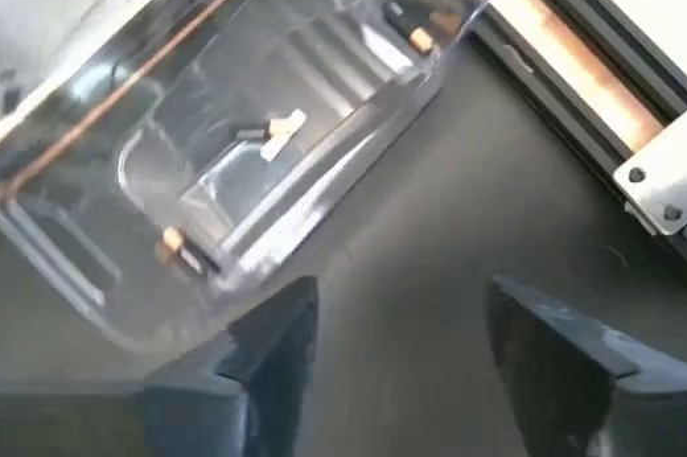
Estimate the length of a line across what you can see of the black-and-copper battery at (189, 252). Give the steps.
True span ≈ 4.9 cm
Opposite edges: (164, 230), (213, 274)
Span in pixels = √((213 − 164)² + (274 − 230)²) = 66 px
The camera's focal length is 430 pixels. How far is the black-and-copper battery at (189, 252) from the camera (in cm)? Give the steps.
Depth = focal length × true span ÷ span in pixels = 430 × 4.9 ÷ 66 = 31.9 cm
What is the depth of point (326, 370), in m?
0.295
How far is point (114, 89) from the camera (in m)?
0.320
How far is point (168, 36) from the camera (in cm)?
32.0
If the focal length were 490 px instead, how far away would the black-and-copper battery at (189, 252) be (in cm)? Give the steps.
Depth = focal length × true span ÷ span in pixels = 490 × 4.9 ÷ 66 = 36.4 cm
